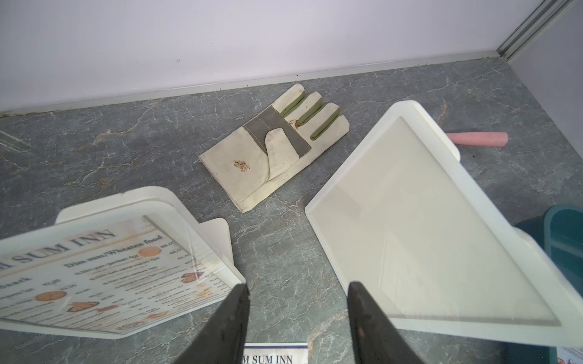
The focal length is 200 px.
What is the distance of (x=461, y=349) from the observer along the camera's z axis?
11.00 inches

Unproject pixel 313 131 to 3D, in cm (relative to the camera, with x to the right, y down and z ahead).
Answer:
(3.7, -8.5, 39.0)

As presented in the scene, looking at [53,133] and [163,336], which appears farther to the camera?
[53,133]

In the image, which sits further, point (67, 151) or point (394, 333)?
point (67, 151)

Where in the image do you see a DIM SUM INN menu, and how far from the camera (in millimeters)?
[94, 271], 147 millimeters

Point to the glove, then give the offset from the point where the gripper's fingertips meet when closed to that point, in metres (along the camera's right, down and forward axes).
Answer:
(278, 147), offset (-0.028, -0.104, 0.275)

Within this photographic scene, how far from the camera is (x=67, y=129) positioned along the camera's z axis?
1.219 feet

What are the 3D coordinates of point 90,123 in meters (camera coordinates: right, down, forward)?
(-0.377, -0.097, 0.378)

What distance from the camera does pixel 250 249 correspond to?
0.312 metres

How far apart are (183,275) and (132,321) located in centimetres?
11.1

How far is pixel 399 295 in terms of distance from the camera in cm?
21.0

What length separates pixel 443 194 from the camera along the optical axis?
0.142 m

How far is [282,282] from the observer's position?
29.8cm

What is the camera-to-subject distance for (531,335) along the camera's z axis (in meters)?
0.125

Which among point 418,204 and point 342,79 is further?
point 342,79

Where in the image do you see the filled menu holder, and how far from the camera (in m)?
(176, 205), 0.131 m

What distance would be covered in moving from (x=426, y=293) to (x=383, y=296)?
5.9cm

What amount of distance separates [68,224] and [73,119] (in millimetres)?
412

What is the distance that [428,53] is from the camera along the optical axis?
1.666 ft

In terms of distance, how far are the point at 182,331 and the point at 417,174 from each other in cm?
32.8
